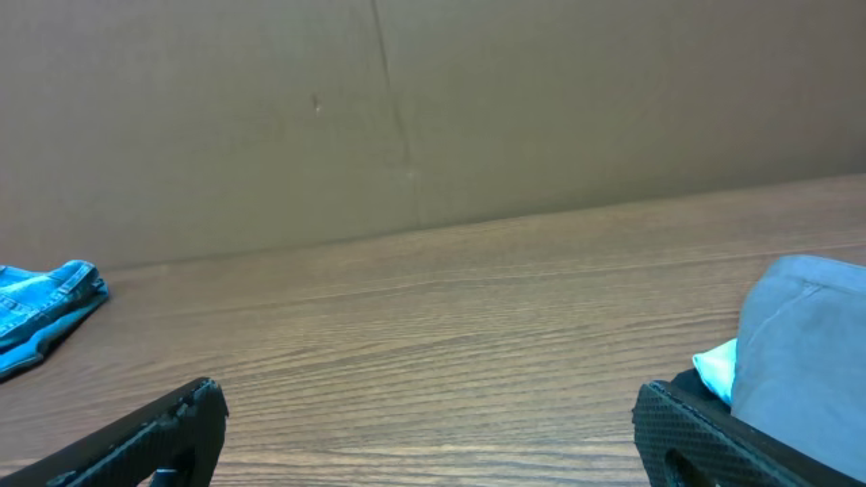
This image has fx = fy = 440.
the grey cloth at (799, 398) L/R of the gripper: right
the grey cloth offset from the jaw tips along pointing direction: 110mm
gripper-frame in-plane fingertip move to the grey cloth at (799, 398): right 201mm, down 105mm
